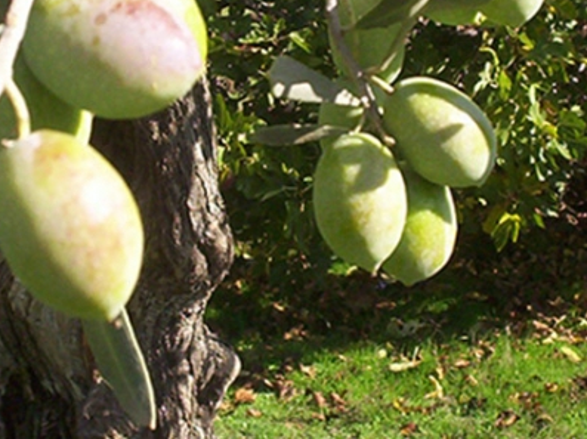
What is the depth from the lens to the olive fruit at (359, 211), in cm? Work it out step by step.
Edge pixels: (364, 132), (365, 270)
True span across the line of sight ≈ 2.6 cm
Span in the image = √((365 − 364)² + (270 − 132)²) = 138 px
Focal length ≈ 1470 px
Distance = focal length × true span / span in the image = 1470 × 2.6 / 138 = 27.7 cm
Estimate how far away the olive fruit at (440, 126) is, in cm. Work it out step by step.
Edge pixels: (387, 132), (495, 133)
True span across the line of sight ≈ 2.1 cm
Span in the image = √((495 − 387)² + (133 − 132)²) = 108 px
Distance = focal length × true span / span in the image = 1470 × 2.1 / 108 = 28.6 cm
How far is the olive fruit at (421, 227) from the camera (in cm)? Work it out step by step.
Edge pixels: (428, 181), (405, 285)
True span across the line of sight ≈ 2.2 cm
Span in the image = √((428 − 405)² + (285 − 181)²) = 107 px
Distance = focal length × true span / span in the image = 1470 × 2.2 / 107 = 30.2 cm
